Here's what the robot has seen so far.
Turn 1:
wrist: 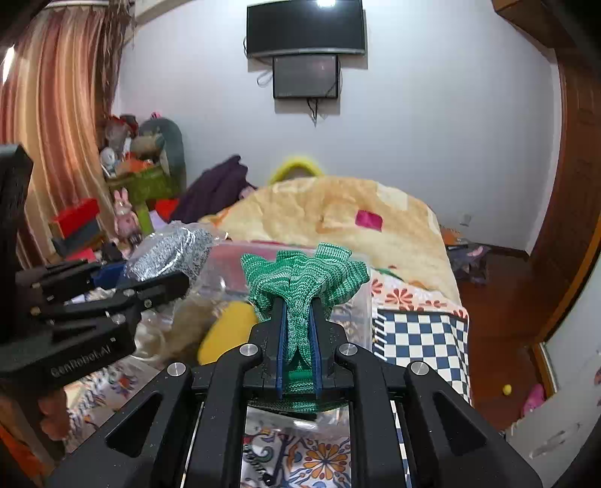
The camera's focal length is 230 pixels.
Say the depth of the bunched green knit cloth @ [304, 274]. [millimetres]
135 mm
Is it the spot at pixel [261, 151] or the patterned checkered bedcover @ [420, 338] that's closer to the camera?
the patterned checkered bedcover @ [420, 338]
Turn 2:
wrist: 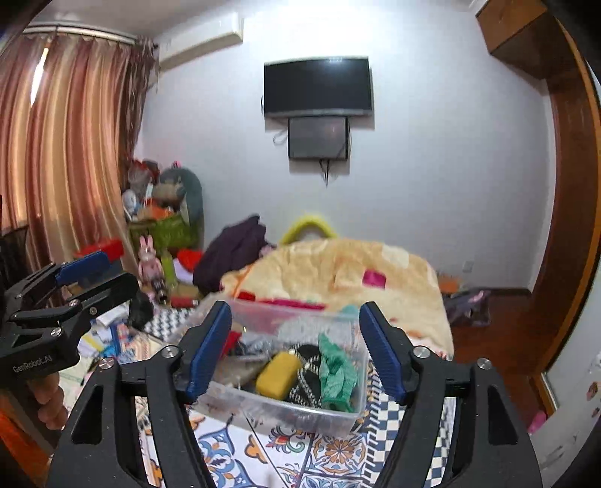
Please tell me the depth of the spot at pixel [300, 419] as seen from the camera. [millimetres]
195 mm
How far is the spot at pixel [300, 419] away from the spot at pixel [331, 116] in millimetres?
1536 mm
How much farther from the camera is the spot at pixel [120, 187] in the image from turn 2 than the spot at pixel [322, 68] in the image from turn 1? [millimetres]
513 mm
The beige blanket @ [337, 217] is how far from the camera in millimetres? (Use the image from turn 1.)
682 mm
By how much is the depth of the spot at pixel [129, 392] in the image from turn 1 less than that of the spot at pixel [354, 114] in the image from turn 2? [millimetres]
1119 mm
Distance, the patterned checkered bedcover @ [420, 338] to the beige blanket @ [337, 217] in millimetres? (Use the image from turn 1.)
509 mm
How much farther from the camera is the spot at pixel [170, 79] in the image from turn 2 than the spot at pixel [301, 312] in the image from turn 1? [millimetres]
1382 mm
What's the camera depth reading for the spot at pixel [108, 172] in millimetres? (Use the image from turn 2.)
1341 mm
